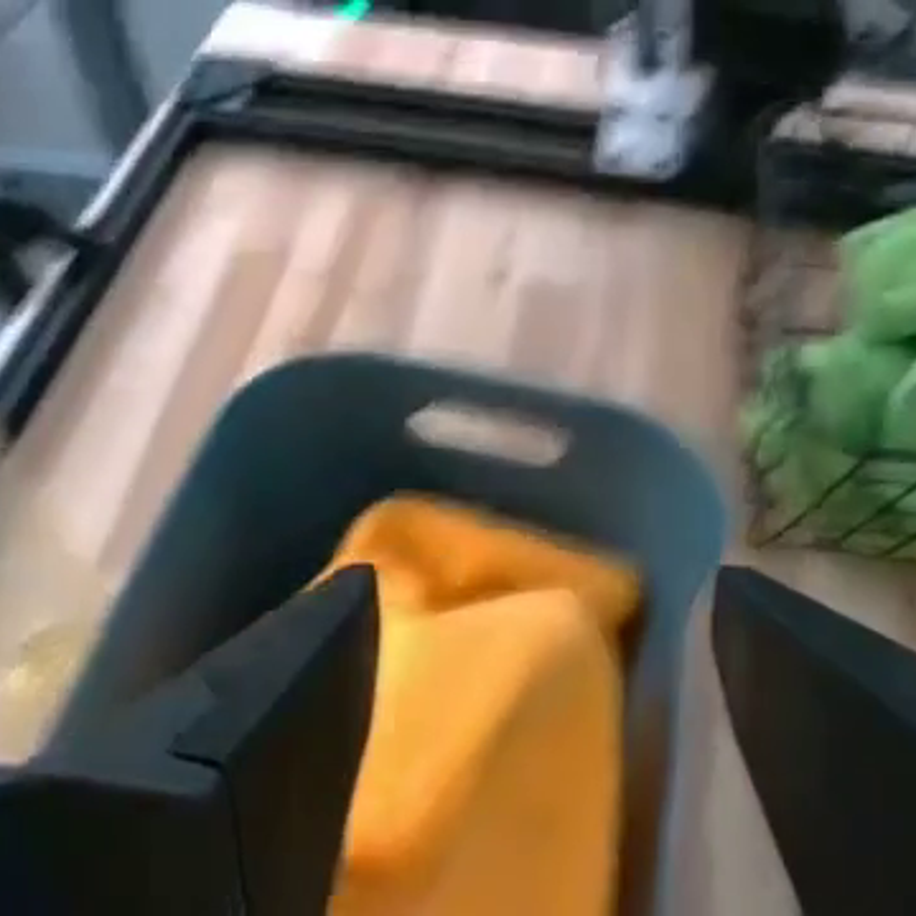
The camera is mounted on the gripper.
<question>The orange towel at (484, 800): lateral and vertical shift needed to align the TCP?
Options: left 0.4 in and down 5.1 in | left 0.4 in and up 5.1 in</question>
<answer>left 0.4 in and down 5.1 in</answer>
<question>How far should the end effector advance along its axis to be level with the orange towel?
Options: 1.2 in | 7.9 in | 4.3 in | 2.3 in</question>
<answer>4.3 in</answer>
